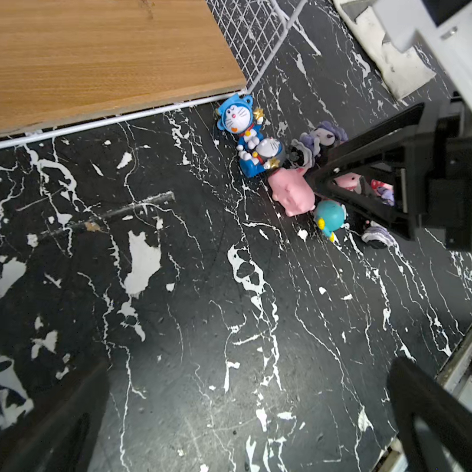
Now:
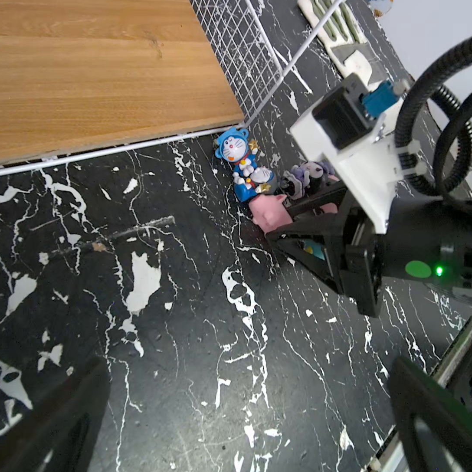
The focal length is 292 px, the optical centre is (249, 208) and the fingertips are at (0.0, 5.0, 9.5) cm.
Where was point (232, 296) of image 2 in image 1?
[239, 275]
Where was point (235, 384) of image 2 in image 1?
[245, 367]
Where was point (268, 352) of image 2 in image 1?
[279, 333]
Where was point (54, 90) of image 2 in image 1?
[34, 56]
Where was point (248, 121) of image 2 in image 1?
[251, 87]
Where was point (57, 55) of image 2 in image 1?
[36, 18]
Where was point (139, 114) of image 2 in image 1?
[130, 81]
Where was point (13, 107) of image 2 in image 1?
out of view
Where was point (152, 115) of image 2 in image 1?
[145, 82]
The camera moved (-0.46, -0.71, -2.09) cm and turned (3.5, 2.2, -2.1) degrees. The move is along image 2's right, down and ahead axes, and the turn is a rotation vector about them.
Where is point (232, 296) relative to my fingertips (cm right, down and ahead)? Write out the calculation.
Same point in image 1: (239, 275)
Lens distortion: small
Without the rotation = (239, 275) rotated by (-3.5, -2.2, 2.1) degrees = (225, 294)
Shift in x = 225 - 232 = -7 px, too small to triangulate
Estimated depth ≈ 25.4 cm
Right of the camera ≈ -1.5 cm
Down from the camera ≈ 7.2 cm
Offset = (right, down, depth) - fingertips = (-1.5, 7.2, 25.4) - (0.0, 5.0, 9.5) = (-1.5, 2.2, 15.9) cm
Between the fingers? no
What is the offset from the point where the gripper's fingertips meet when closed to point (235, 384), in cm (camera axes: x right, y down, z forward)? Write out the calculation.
Same point in image 1: (245, 367)
Lens distortion: small
Without the rotation = (245, 367) rotated by (-3.5, -2.2, 2.1) degrees = (227, 391)
Shift in x = 227 - 235 = -8 px, too small to triangulate
Estimated depth ≈ 23.0 cm
Right of the camera ≈ -1.1 cm
Down from the camera ≈ 13.0 cm
Offset = (right, down, depth) - fingertips = (-1.1, 13.0, 23.0) - (0.0, 5.0, 9.5) = (-1.1, 8.0, 13.5) cm
Between the fingers? no
